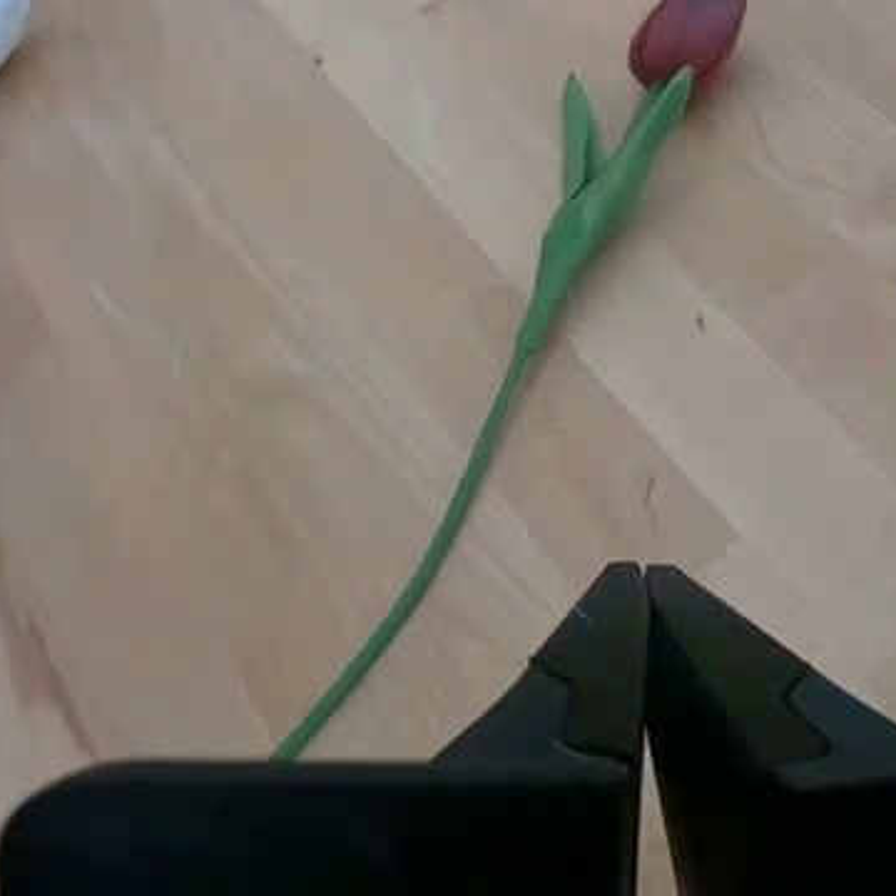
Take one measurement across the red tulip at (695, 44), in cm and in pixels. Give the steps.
True size ≈ 3.5 cm
Edge pixels: (630, 44), (732, 44)
Apparent size = 732 - 630 = 102 px
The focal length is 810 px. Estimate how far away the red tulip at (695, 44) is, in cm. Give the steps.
Depth = focal length × true size / apparent size = 810 × 3.5 / 102 = 27.8 cm
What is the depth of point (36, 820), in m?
0.03
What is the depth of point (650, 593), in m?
0.09
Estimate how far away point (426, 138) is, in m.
0.30
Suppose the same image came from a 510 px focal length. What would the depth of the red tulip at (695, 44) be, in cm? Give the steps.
Depth = focal length × true size / apparent size = 510 × 3.5 / 102 = 17.5 cm
